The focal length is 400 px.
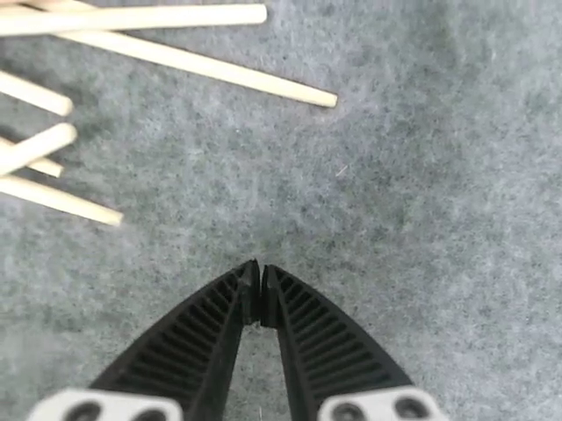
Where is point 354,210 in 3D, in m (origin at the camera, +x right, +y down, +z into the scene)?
(0.026, 0.001, 0.138)

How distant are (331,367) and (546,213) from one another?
0.383 ft

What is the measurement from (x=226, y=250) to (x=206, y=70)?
0.058m

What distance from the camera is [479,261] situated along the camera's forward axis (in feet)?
0.486

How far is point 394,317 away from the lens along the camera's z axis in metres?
0.144

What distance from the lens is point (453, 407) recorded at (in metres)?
0.152

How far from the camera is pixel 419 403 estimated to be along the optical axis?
73 millimetres

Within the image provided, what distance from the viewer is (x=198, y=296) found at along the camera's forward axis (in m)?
0.106

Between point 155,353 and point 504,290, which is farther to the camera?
point 504,290

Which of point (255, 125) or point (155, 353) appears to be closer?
point (155, 353)

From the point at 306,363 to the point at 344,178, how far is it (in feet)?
0.225

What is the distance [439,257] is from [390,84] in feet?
0.210

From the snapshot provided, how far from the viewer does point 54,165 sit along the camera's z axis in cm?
11.9

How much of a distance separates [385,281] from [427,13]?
0.306 feet

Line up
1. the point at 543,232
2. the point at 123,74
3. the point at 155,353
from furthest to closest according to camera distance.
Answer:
the point at 543,232
the point at 123,74
the point at 155,353

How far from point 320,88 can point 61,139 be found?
0.264 ft

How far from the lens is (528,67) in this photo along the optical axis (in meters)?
0.144

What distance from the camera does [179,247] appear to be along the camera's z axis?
0.423ft

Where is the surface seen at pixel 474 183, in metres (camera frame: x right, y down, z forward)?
(0.071, -0.008, 0.145)

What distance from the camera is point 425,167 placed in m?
0.141

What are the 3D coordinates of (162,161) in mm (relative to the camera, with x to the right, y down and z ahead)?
(-37, -14, 126)

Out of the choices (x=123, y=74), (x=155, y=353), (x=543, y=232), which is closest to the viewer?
(x=155, y=353)

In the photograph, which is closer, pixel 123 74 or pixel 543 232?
pixel 123 74
